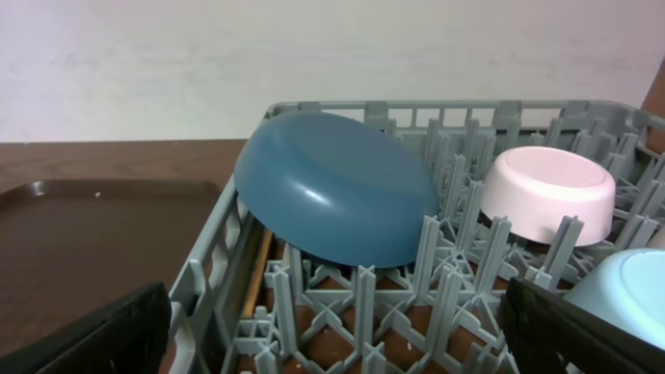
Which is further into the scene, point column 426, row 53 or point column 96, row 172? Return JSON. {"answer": "point column 426, row 53"}
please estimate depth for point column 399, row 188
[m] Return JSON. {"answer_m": 0.273}
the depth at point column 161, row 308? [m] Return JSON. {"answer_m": 0.090}
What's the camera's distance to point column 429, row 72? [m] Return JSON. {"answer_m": 0.604}
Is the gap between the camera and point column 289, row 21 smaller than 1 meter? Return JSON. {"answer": true}
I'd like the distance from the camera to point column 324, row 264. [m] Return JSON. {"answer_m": 0.310}
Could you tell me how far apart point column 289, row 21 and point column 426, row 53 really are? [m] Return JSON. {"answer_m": 0.241}
